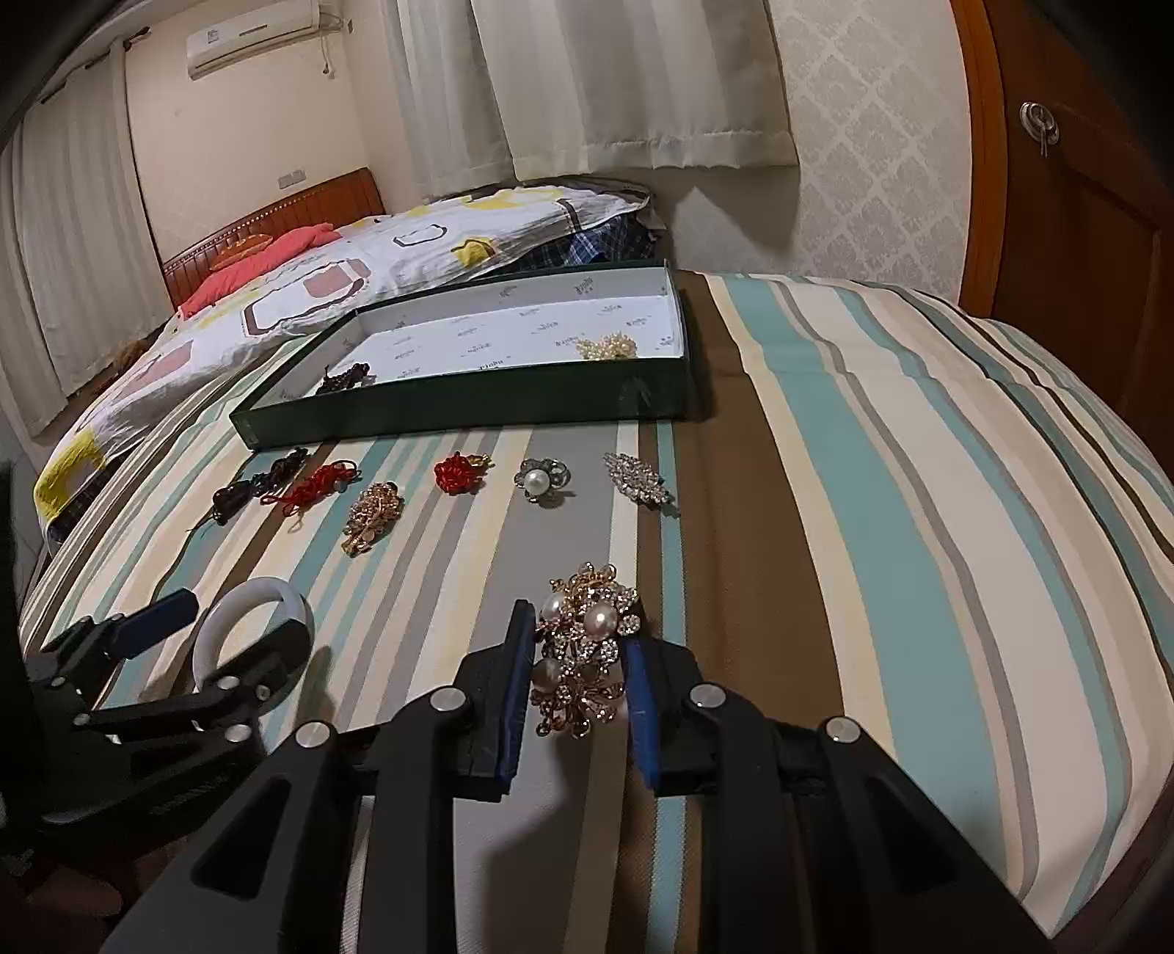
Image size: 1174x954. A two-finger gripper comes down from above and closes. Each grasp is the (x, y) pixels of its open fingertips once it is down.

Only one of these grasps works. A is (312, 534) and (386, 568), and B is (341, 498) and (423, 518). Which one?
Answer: B

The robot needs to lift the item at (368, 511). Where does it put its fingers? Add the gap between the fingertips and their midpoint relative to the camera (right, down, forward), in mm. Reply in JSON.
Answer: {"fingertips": [[346, 504], [406, 524]], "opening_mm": 47, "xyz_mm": [-97, 6, 203]}

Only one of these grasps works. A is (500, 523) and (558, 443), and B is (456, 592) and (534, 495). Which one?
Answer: A

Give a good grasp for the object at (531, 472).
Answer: [[503, 476], [580, 487]]

